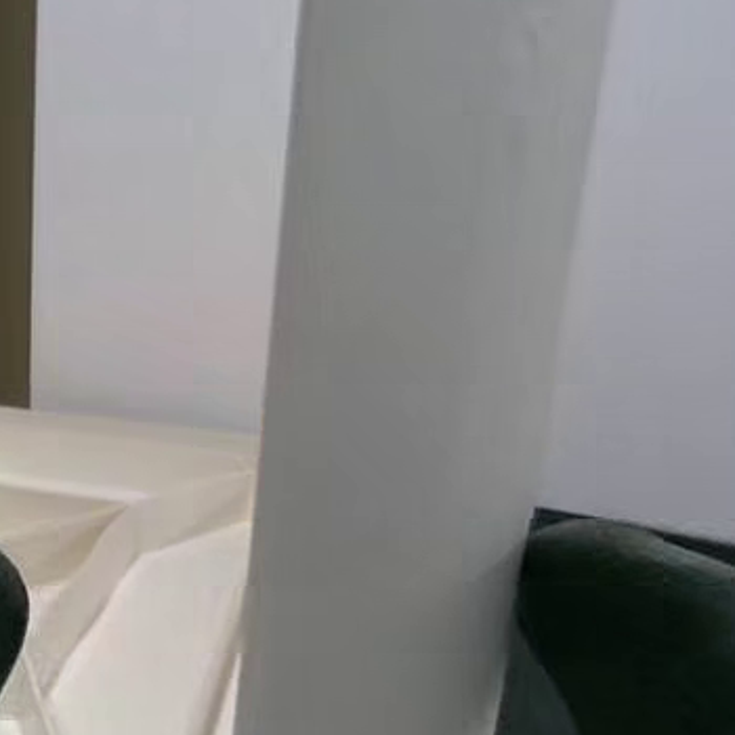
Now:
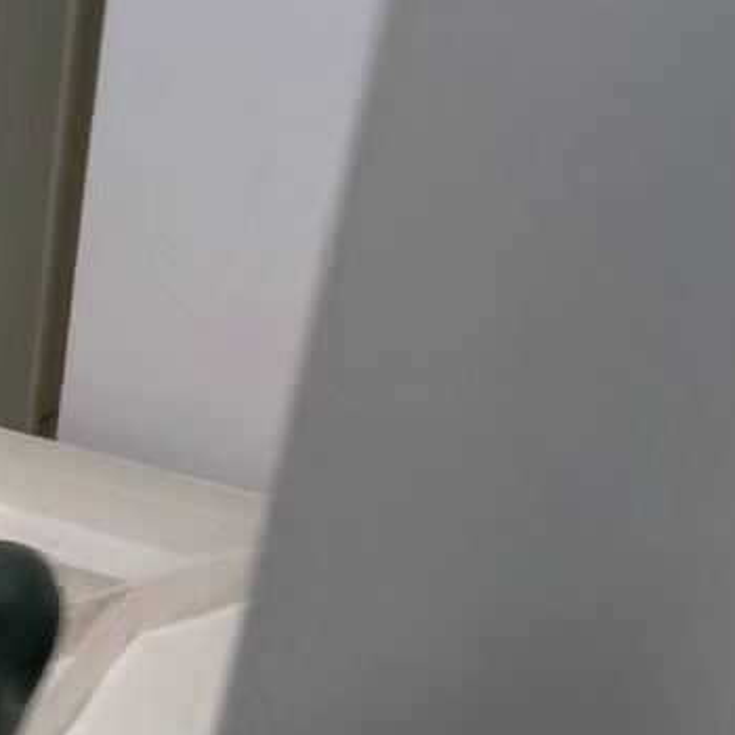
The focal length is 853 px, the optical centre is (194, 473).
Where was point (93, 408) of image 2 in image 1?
[63, 378]
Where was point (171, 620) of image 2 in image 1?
[169, 539]
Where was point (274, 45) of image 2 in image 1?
[198, 11]
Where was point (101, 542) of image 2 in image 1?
[90, 490]
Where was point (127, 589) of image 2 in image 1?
[126, 509]
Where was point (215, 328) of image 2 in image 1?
[172, 284]
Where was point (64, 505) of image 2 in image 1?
[48, 462]
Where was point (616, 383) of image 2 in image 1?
out of view
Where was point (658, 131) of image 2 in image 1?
out of view
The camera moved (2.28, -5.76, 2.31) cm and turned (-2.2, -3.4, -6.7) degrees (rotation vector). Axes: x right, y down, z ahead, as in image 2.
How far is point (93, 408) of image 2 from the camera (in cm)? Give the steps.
Same point in image 1: (63, 378)
Lens distortion: small
Without the rotation = (63, 378) rotated by (2.2, 3.4, 6.7) degrees = (128, 334)
Parallax in y = 334 - 408 = -74 px
Pixels from centre = 334 - 473 = -139 px
Depth = (focal length * move down - pixels from centre * move ahead) / parallax = (853 * (-5.76) - (-139) * 2.31) / (-74) = (-4913.28 - (-321.09)) / (-74) = -4592.19 / (-74) = 62.1 cm
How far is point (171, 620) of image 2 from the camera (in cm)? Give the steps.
Same point in image 1: (169, 539)
Lens distortion: small
Without the rotation = (169, 539) rotated by (2.2, 3.4, 6.7) degrees = (214, 506)
Parallax in y = 506 - 620 = -114 px
Pixels from centre = 506 - 473 = 33 px
Depth = (focal length * move down - pixels from centre * move ahead) / parallax = (853 * (-5.76) - 33 * 2.31) / (-114) = (-4913.28 - 76.23) / (-114) = -4989.51 / (-114) = 43.8 cm
